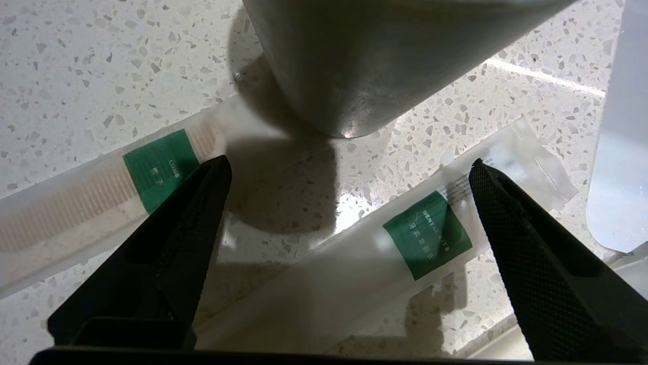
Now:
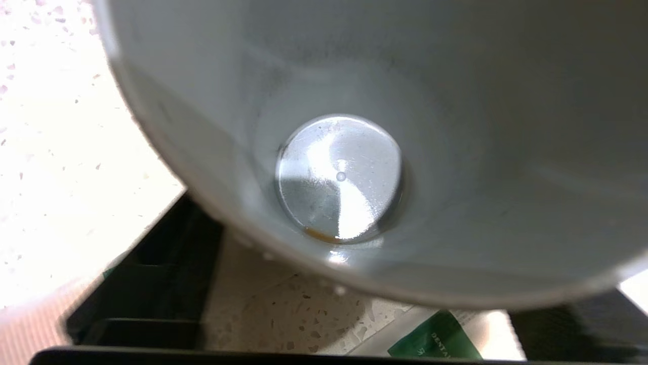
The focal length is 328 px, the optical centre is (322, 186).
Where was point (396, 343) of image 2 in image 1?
[390, 219]
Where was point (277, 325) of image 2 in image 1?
[283, 206]
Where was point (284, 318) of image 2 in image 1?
[290, 200]
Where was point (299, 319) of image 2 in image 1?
[303, 202]
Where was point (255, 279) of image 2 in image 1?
[263, 165]
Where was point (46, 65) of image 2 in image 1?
out of view
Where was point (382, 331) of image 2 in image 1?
[378, 212]
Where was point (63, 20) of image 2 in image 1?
out of view
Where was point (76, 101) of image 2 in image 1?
out of view
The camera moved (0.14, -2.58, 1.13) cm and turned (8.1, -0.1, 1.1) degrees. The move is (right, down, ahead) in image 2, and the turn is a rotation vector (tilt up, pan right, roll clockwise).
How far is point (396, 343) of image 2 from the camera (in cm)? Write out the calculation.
Match in image 1: (390, 219)
Lens distortion: small
Corrected for the turn = (390, 219) rotated by (-8.1, 0.1, -1.1) degrees = (393, 265)
Parallax in y = 265 - 343 = -78 px
Pixels from centre = 265 - 186 = 79 px
Depth = (focal length * move down - pixels from centre * move ahead) / parallax = (328 * (-2.58) - 79 * 1.13) / (-78) = (-846.24 - 89.27) / (-78) = -935.51 / (-78) = 12.0 cm
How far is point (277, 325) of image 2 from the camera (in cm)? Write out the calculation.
Match in image 1: (283, 206)
Lens distortion: small
Corrected for the turn = (283, 206) rotated by (-8.1, 0.1, -1.1) degrees = (284, 254)
Parallax in y = 254 - 325 = -71 px
Pixels from centre = 254 - 186 = 68 px
Depth = (focal length * move down - pixels from centre * move ahead) / parallax = (328 * (-2.58) - 68 * 1.13) / (-71) = (-846.24 - 76.84) / (-71) = -923.08 / (-71) = 13.0 cm
